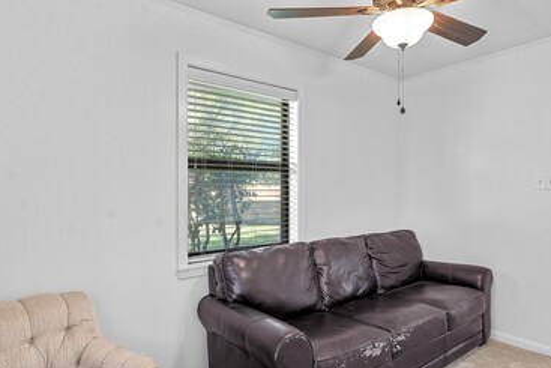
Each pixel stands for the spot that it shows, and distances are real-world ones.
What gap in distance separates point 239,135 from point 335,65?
122cm

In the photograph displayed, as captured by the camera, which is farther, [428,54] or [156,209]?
[428,54]

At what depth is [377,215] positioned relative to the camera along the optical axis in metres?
3.72

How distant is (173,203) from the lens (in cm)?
248

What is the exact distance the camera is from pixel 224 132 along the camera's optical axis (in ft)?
9.14

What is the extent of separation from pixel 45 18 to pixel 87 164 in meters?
0.78

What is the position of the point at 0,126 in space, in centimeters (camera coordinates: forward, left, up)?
(197, 132, 28)

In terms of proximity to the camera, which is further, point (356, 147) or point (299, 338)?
point (356, 147)

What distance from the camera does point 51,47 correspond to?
2.11m

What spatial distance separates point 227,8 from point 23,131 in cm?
139

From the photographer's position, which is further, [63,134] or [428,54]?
[428,54]

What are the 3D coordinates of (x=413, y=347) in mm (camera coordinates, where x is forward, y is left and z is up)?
(2223, -861, -1008)

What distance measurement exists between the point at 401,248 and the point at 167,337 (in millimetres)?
2007

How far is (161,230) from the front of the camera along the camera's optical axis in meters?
2.43

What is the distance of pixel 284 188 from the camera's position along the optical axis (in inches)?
123

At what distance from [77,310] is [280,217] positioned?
158 cm

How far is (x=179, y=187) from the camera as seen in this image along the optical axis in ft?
8.16

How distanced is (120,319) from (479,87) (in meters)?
3.37

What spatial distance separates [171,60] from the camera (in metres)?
2.48

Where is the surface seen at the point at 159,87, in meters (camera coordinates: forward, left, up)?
(2.44, 0.70, 0.60)

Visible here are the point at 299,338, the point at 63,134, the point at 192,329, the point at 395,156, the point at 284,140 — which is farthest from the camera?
the point at 395,156

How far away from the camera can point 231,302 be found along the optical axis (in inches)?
91.1

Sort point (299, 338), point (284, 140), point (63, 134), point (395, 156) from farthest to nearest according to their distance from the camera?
1. point (395, 156)
2. point (284, 140)
3. point (63, 134)
4. point (299, 338)
